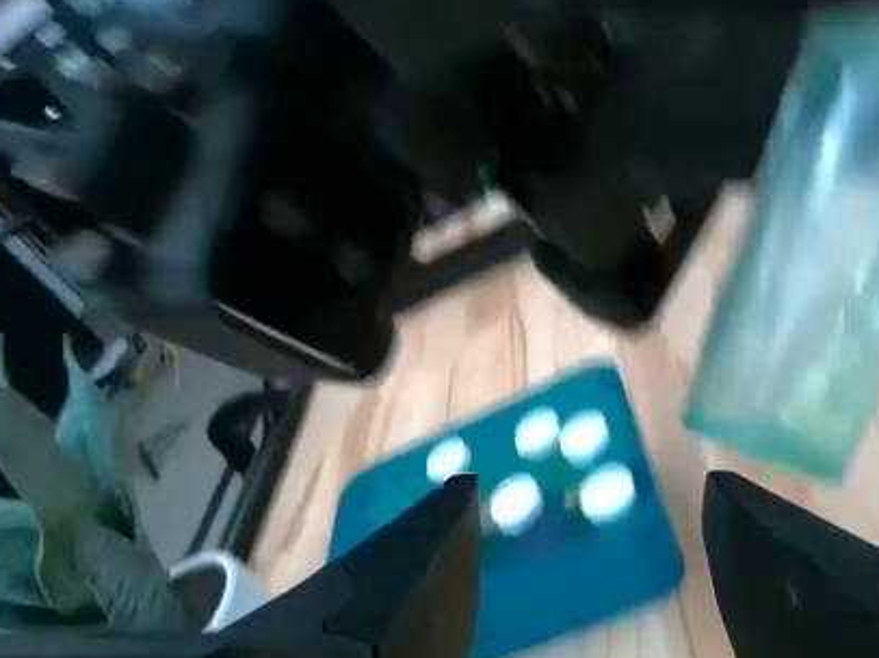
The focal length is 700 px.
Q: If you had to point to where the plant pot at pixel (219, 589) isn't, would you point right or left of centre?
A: Right.
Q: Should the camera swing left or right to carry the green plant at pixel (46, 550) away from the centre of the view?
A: Right.
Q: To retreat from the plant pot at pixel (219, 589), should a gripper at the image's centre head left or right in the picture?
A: Right.
